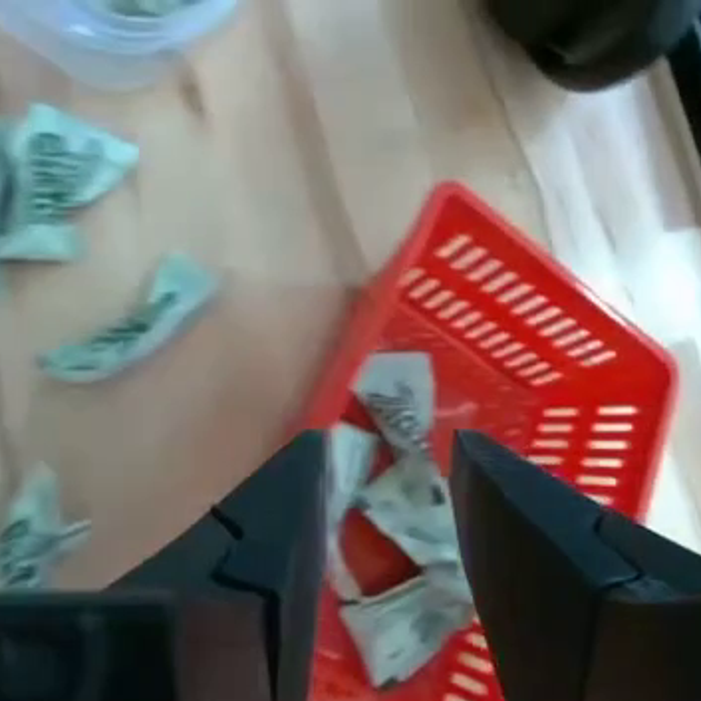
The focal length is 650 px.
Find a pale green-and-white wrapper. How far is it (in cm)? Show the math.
Position in the image: (70, 157)
Edges: (21, 258), (85, 121)
Size in the image = √((85 − 21)² + (258 − 121)²) = 151 px
Real size ≈ 4.7 cm
Distance = focal length × real size / size in the image = 650 × 4.7 / 151 = 20.2 cm
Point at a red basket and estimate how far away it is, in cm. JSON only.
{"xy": [555, 380], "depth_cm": 25.2}
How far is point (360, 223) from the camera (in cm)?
24.8
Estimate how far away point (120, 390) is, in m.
0.198
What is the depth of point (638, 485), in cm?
21.0
